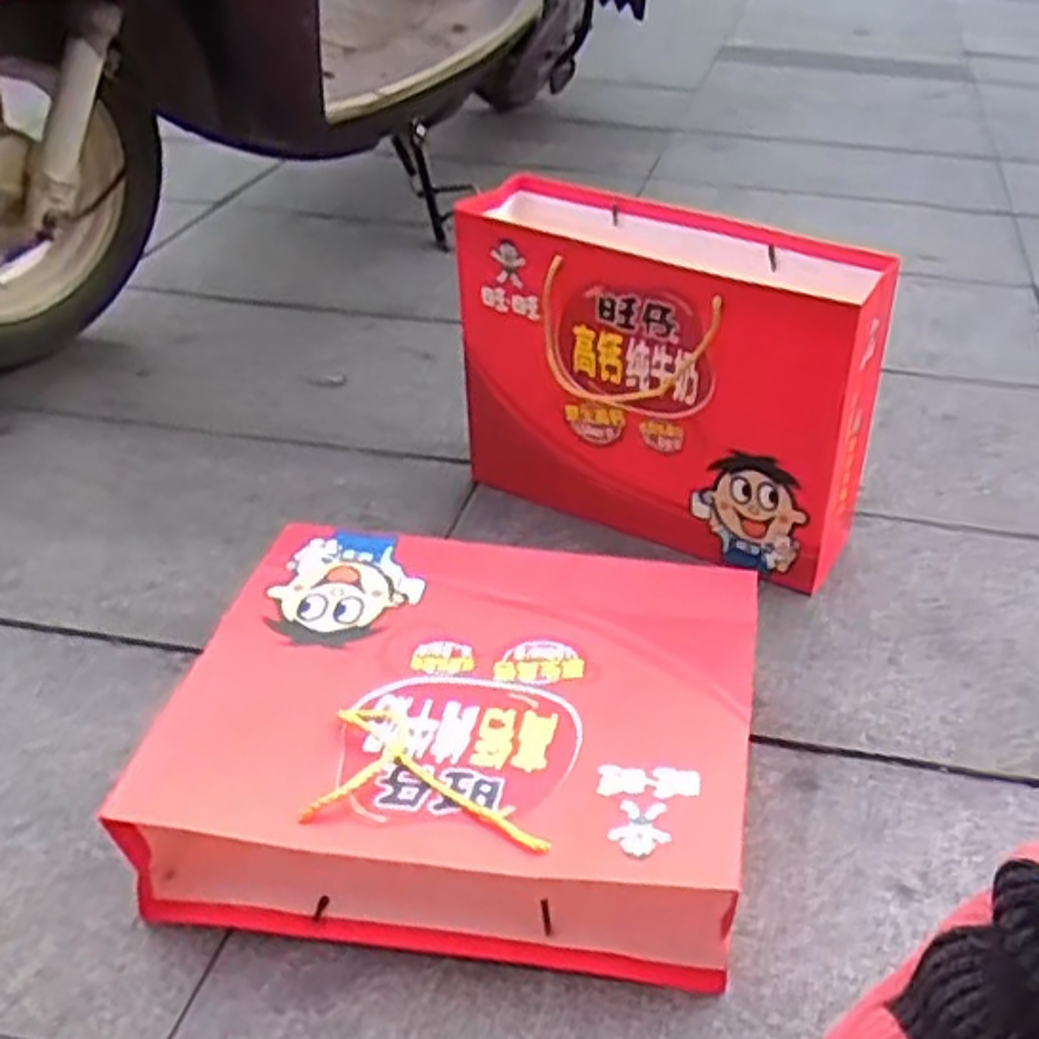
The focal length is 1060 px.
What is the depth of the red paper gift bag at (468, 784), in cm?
71.0
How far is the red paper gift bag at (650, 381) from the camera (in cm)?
94.9
